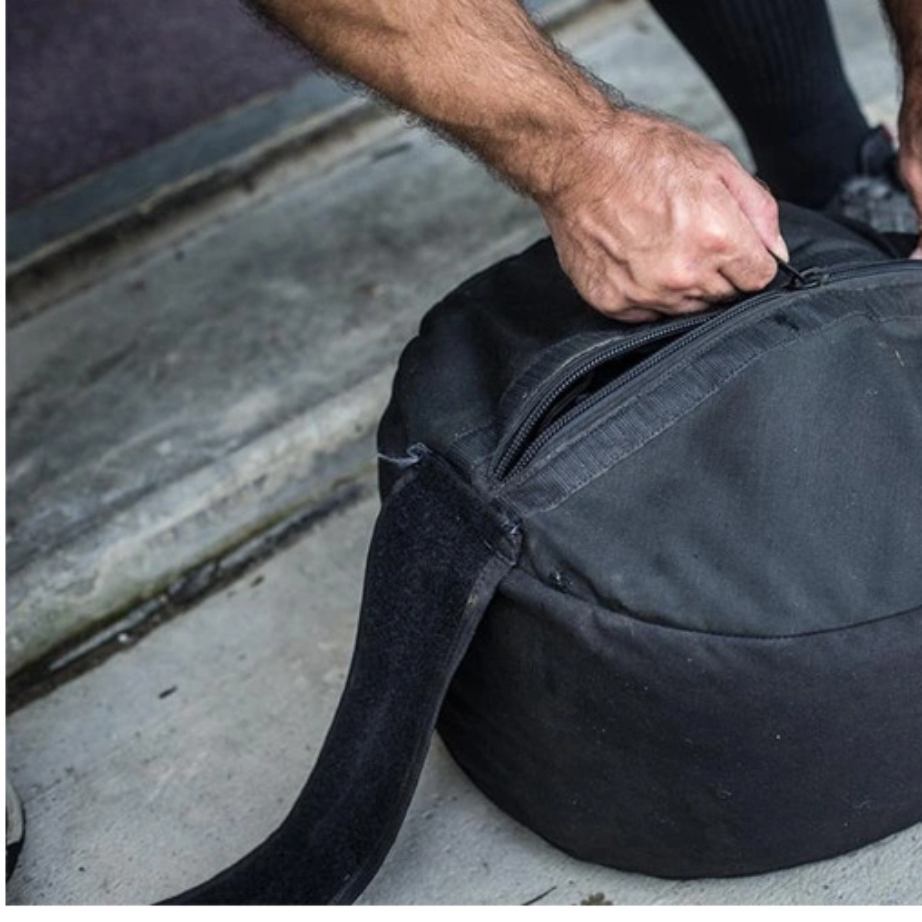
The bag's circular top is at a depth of 1.24 m.
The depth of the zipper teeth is 1.26 m.
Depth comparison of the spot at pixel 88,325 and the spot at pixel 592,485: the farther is the spot at pixel 88,325.
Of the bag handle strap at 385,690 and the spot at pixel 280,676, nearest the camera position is the bag handle strap at 385,690.
